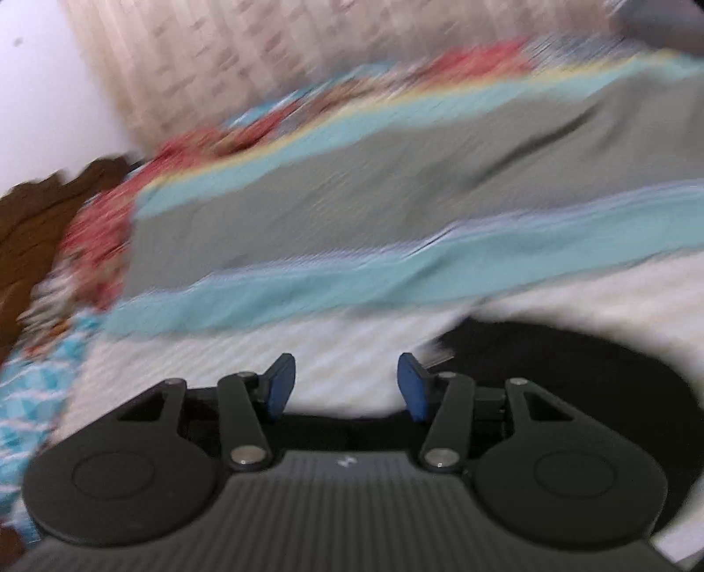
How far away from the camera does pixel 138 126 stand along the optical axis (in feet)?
3.50

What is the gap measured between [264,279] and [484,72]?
443 mm

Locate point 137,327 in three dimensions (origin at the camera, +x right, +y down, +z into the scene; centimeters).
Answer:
(-34.3, 7.4, 46.6)

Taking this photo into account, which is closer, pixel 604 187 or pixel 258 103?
pixel 604 187

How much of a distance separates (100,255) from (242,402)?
0.78 metres

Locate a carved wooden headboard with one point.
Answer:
(35, 229)

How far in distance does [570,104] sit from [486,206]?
189 mm

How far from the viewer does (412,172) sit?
1.166 feet

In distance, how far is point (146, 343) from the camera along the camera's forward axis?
433mm

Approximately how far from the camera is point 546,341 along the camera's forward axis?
0.20 meters

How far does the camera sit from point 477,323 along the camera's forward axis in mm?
245

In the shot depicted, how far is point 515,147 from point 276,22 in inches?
35.81

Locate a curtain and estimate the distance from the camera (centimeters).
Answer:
(247, 49), 84.3 centimeters

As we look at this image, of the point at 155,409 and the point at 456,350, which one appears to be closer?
the point at 155,409

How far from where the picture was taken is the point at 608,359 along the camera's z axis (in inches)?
6.46

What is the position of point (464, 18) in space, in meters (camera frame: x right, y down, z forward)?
(0.357, -0.785, 0.690)

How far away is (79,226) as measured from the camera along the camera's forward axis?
27.35 inches

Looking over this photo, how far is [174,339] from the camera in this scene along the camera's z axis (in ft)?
1.35

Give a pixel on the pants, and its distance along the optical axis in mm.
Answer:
(572, 365), 178 mm

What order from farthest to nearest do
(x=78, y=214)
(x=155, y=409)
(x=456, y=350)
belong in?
(x=78, y=214)
(x=456, y=350)
(x=155, y=409)
